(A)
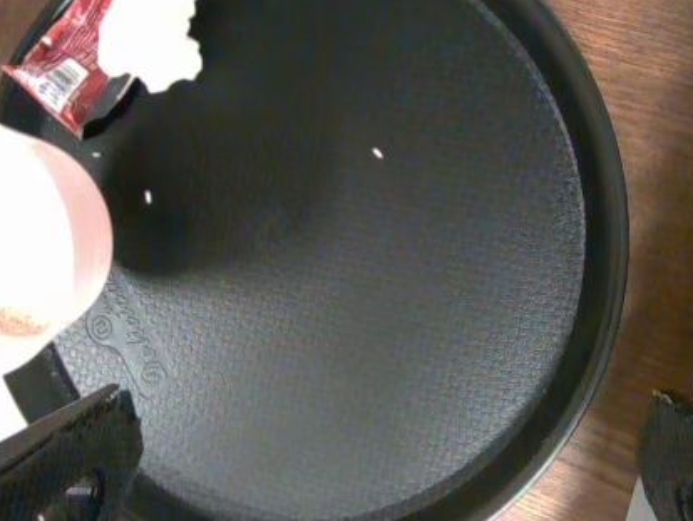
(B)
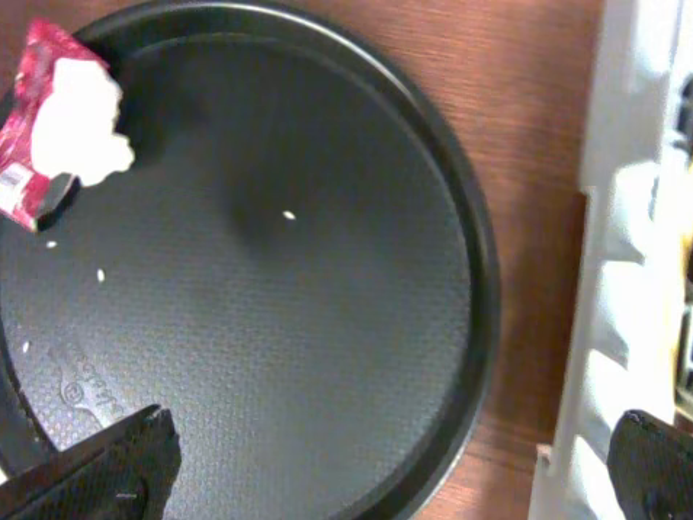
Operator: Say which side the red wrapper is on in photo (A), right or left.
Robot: left
